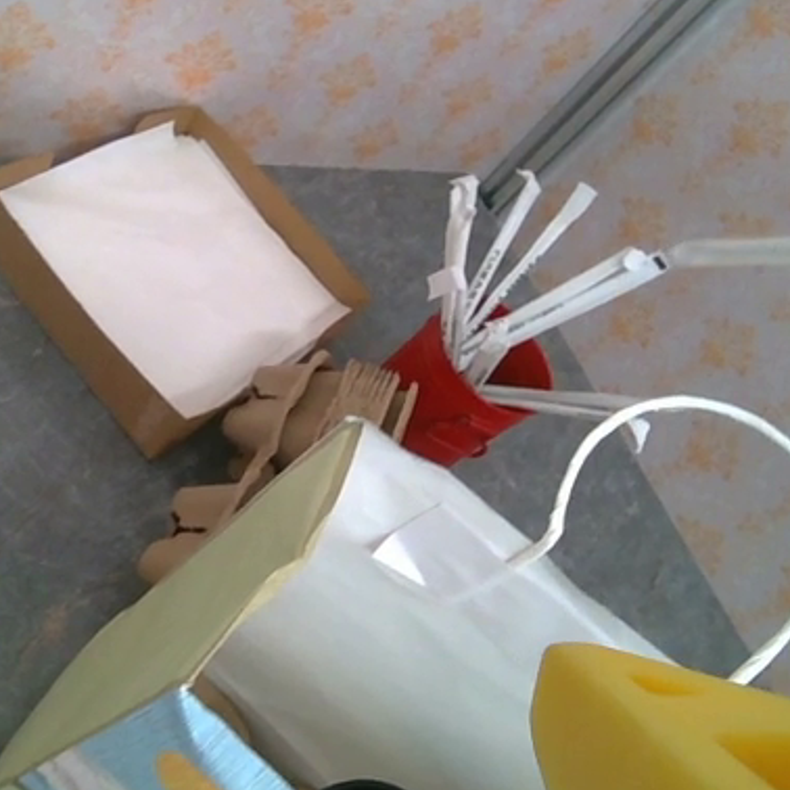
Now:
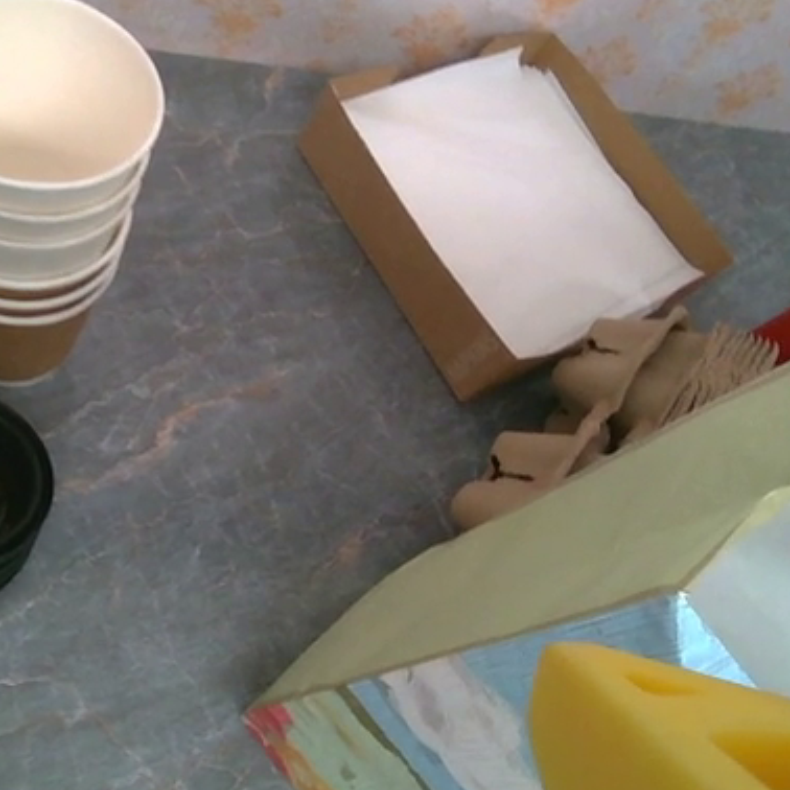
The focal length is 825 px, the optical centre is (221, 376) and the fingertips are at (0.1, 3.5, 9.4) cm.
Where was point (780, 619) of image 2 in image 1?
[375, 632]
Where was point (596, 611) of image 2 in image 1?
[144, 703]
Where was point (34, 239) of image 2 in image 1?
out of view
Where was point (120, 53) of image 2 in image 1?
out of view
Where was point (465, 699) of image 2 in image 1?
[93, 781]
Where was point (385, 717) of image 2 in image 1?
out of view
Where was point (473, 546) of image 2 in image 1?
[139, 614]
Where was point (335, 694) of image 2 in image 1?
[14, 787]
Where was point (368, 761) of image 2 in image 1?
out of view
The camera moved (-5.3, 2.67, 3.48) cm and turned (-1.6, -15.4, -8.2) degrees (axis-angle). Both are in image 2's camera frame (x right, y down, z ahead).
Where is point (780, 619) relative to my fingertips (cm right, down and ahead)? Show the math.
Same point in image 1: (375, 632)
Lens distortion: small
With the camera's turn undone = (375, 632) rotated by (1.6, 15.4, 8.2) degrees = (578, 665)
Disparity in x = 578 − 780 = -202 px
Pixels from centre = 578 − 221 = 357 px
Depth = (focal length × move right − pixels from centre × move ahead) / disparity = (825 × (-5.3) − 357 × 3.48) / (-202) = (-4372.5 − 1242.36) / (-202) = -5614.86 / (-202) = 27.8 cm
Right of the camera ≈ 19.1 cm
Down from the camera ≈ 8.3 cm
From the fingertips = (right, down, depth) − fingertips = (19.1, 8.3, 27.8) − (0.1, 3.5, 9.4) = (19.0, 4.8, 18.4) cm
Between the fingers? no
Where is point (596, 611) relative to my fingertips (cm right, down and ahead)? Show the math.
Same point in image 1: (144, 703)
Lens distortion: small
With the camera's turn undone = (144, 703) rotated by (1.6, 15.4, 8.2) degrees = (322, 679)
Disparity in x = 322 − 596 = -274 px
Pixels from centre = 322 − 221 = 101 px
Depth = (focal length × move right − pixels from centre × move ahead) / disparity = (825 × (-5.3) − 101 × 3.48) / (-274) = (-4372.5 − 351.48) / (-274) = -4723.98 / (-274) = 17.2 cm
Right of the camera = (x − centre x) × depth / focal length = (596 − 221) × 17.2 / 825 = 7.8 cm
Down from the camera = (y − centre y) × depth / focal length = (611 − 376) × 17.2 / 825 = 4.9 cm
From the fingertips = (right, down, depth) − fingertips = (7.8, 4.9, 17.2) − (0.1, 3.5, 9.4) = (7.7, 1.4, 7.8) cm
Between the fingers? no
